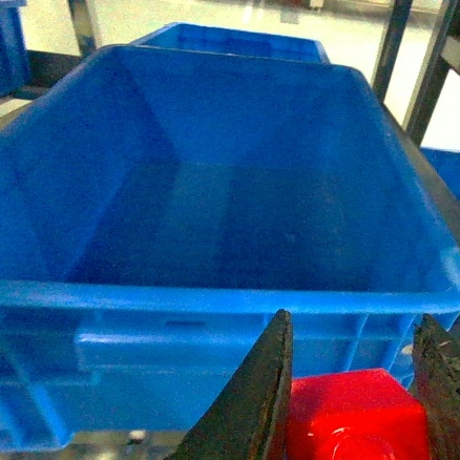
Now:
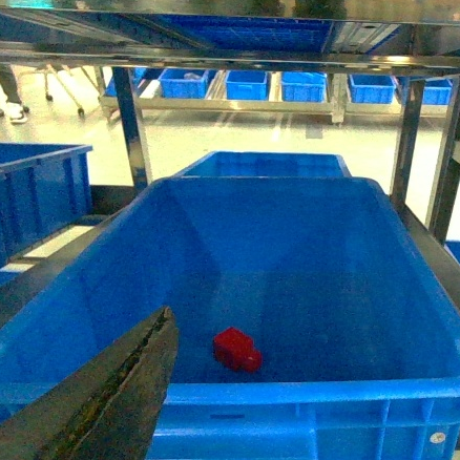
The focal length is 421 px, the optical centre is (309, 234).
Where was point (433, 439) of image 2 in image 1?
[404, 351]
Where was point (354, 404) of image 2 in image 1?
[328, 316]
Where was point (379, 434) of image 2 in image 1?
[351, 346]
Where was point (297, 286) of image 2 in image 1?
[265, 182]
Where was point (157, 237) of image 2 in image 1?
[106, 116]
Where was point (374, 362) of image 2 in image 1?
[341, 266]
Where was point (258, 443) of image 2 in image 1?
[220, 352]
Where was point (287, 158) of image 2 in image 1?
[259, 38]
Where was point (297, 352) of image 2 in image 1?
[262, 251]
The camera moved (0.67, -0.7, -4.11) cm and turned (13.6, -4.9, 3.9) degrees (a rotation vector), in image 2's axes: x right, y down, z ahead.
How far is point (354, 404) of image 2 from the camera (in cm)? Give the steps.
In image 1: (328, 316)
Lens distortion: small
Corrected for the turn = (328, 316) rotated by (-13.6, 4.9, -3.9) degrees = (377, 425)
Parallax in x = 377 - 354 = 23 px
Pixels from centre = 377 - 309 = 68 px
Depth = (focal length × move right - pixels from centre × move ahead) / parallax = (421 × 0.67 - 68 × (-4.11)) / 23 = (282.07 - (-279.48)) / 23 = 561.55 / 23 = 24.4 cm
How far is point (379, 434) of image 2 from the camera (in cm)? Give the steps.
In image 1: (351, 346)
Lens distortion: small
Corrected for the turn = (351, 346) rotated by (-13.6, 4.9, -3.9) degrees = (406, 460)
Parallax in x = 406 - 379 = 27 px
Pixels from centre = 406 - 309 = 97 px
Depth = (focal length × move right - pixels from centre × move ahead) / parallax = (421 × 0.67 - 97 × (-4.11)) / 27 = (282.07 - (-398.67)) / 27 = 680.74 / 27 = 25.2 cm
